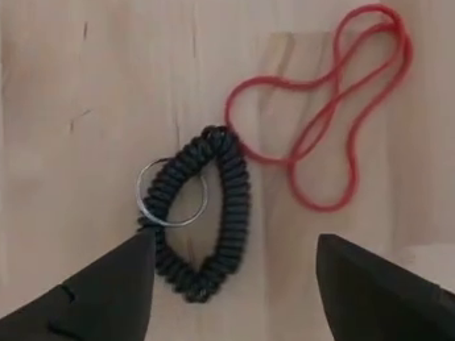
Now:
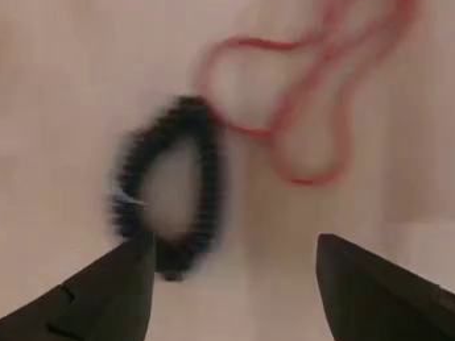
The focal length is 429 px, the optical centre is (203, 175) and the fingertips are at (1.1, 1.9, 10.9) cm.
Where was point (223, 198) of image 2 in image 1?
[245, 223]
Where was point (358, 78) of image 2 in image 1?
[365, 115]
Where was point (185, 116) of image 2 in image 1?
[212, 143]
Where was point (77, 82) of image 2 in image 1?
[107, 110]
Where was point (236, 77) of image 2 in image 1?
[257, 112]
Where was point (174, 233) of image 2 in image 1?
[198, 256]
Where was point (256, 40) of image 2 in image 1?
[276, 80]
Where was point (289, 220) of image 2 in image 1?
[307, 245]
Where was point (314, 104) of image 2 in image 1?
[328, 137]
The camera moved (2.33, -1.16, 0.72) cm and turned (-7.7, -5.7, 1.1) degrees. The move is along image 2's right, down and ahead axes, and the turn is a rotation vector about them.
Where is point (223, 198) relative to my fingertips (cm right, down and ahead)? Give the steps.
Match in image 1: (245, 223)
Lens distortion: small
Without the rotation = (245, 223) rotated by (7.7, 5.7, -1.1) degrees = (289, 164)
Shift in x = 289 - 223 = 66 px
Pixels from centre = 289 - 203 = 86 px
Depth = (focal length * move right - pixels from centre * move ahead) / shift = (429 * 2.33 - 86 * 0.72) / 66 = (999.57 - 61.92) / 66 = 937.65 / 66 = 14.2 cm
Right of the camera = (x - centre x) * depth / focal length = (223 - 203) * 14.2 / 429 = 0.7 cm
Down from the camera = (y - centre y) * depth / focal length = (198 - 175) * 14.2 / 429 = 0.8 cm
Offset = (right, down, depth) - fingertips = (0.7, 0.8, 14.2) - (1.1, 1.9, 10.9) = (-0.4, -1.1, 3.3) cm
Between the fingers? no
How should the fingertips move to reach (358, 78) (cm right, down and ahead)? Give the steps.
Match in image 1: (365, 115)
Lens distortion: small
Without the rotation = (365, 115) rotated by (7.7, 5.7, -1.1) degrees = (420, 47)
Shift in x = 420 - 358 = 62 px
Pixels from centre = 420 - 203 = 217 px
Depth = (focal length * move right - pixels from centre * move ahead) / shift = (429 * 2.33 - 217 * 0.72) / 62 = (999.57 - 156.24) / 62 = 843.33 / 62 = 13.6 cm
Right of the camera = (x - centre x) * depth / focal length = (358 - 203) * 13.6 / 429 = 4.9 cm
Down from the camera = (y - centre y) * depth / focal length = (78 - 175) * 13.6 / 429 = -3.1 cm
Offset = (right, down, depth) - fingertips = (4.9, -3.1, 13.6) - (1.1, 1.9, 10.9) = (3.8, -5.0, 2.7) cm
Between the fingers? no
